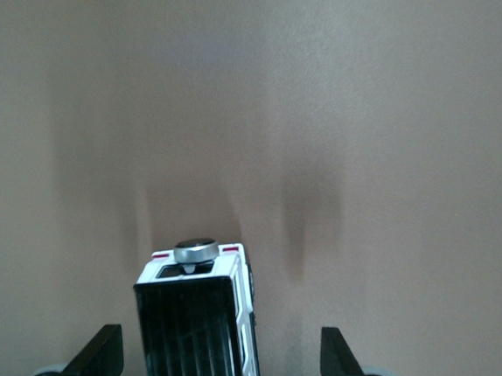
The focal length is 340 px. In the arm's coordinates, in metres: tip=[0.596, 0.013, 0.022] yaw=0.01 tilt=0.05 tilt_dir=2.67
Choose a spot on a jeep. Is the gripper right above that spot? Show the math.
Jeep: at (197, 342)
Spot straight below the gripper: (224, 334)
Gap right in the picture ≈ -0.008 m
Gap up in the picture ≈ 0.009 m (measured parallel to the ground, though from here the point appears below the landing spot)
Picture right, in the arm's axes = (cos(yaw), sin(yaw)) = (cos(0.01), sin(0.01)) = (1.000, 0.010)
Picture up, in the arm's axes = (-sin(yaw), cos(yaw)) = (-0.010, 1.000)
Move = gap right * picture right + gap up * picture up = -0.008 * (1.000, 0.010) + 0.009 * (-0.010, 1.000) = (-0.008, 0.009) m
Goal = tip + move = (0.596, 0.013) + (-0.008, 0.009) = (0.588, 0.022) m
Length of the move = sqrt((-0.008)^2 + 0.009^2) = 0.012 m
Lined up (within 0.02 m)? 0.012 < 0.02, so yes
